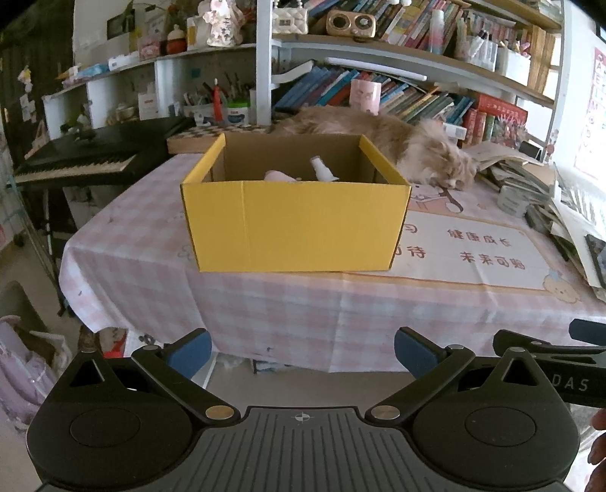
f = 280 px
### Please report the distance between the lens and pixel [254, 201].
27.2 cm, roughly.

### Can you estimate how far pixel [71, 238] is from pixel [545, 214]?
My estimate is 100.6 cm.

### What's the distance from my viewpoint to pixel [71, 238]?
37.3 cm.

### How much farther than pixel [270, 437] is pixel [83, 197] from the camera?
104.3 cm farther.

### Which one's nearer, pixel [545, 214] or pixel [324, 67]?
Should be pixel [545, 214].

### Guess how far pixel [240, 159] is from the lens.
About 44.5 cm.

